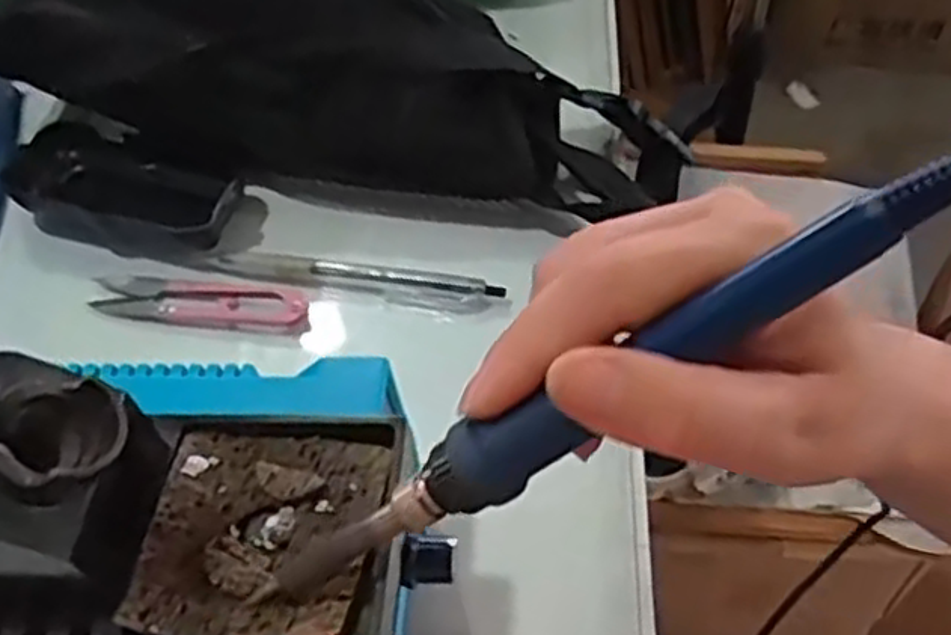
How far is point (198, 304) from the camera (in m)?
0.452
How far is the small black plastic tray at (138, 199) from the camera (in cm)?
47.7
